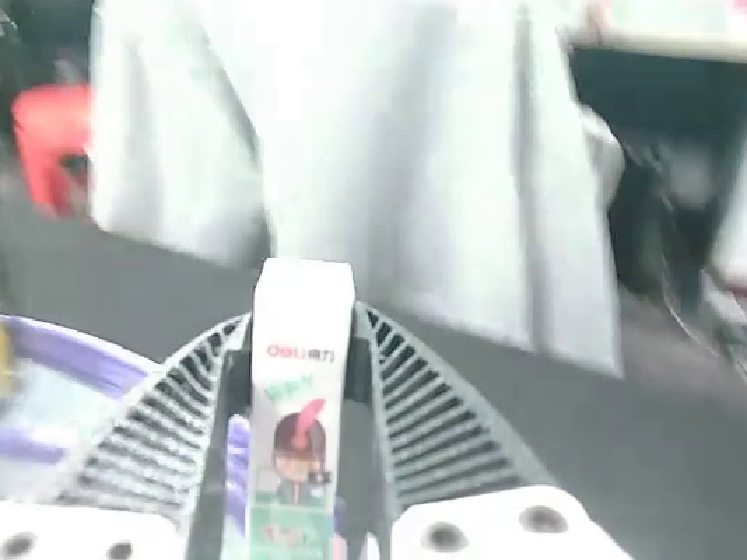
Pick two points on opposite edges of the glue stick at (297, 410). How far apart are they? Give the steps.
Actual size ~ 1.7 cm
Opposite edges: (252, 407), (340, 414)
Size in the image = sqrt((340 - 252)**2 + (414 - 407)**2) = 88 px
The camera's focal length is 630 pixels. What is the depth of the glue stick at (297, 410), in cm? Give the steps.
Depth = focal length * actual size / size in the image = 630 * 1.7 / 88 = 12.2 cm
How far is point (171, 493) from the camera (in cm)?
8.3
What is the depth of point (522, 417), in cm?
40.6
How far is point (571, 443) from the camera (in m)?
0.389
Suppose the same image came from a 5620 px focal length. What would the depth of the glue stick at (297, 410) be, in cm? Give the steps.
Depth = focal length * actual size / size in the image = 5620 * 1.7 / 88 = 108.6 cm
